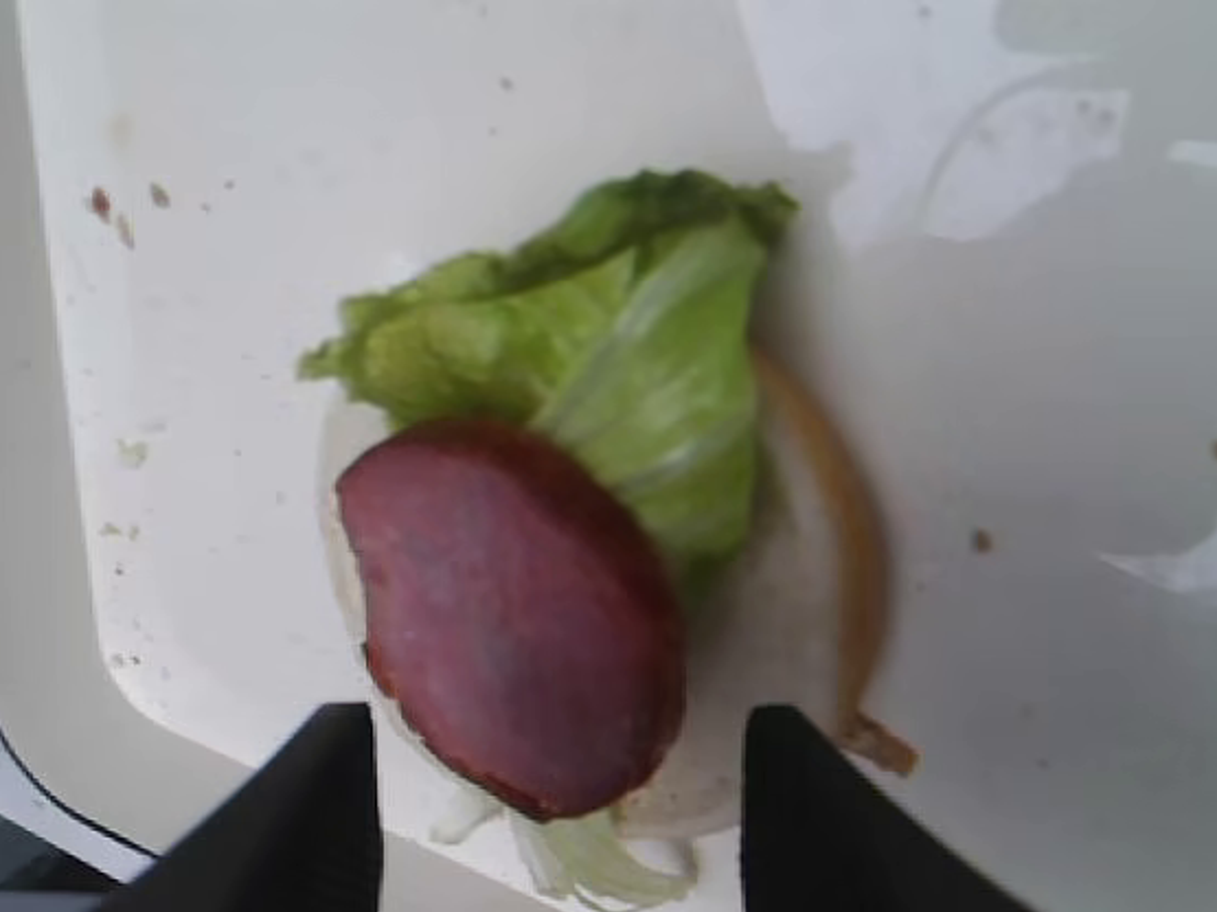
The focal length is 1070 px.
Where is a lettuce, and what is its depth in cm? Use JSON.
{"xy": [597, 334], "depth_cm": 12.4}
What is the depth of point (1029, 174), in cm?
12.4
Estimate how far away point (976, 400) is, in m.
0.14
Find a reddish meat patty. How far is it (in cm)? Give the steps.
Location: (525, 625)
Endpoints: (484, 421), (557, 816)
Span in pixels = √((557 - 484)² + (816 - 421)²) = 402 px
Actual span ≈ 5.4 cm
Depth = focal length × actual span / span in pixels = 1070 × 5.4 / 402 = 14.4 cm
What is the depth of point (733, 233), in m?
0.12
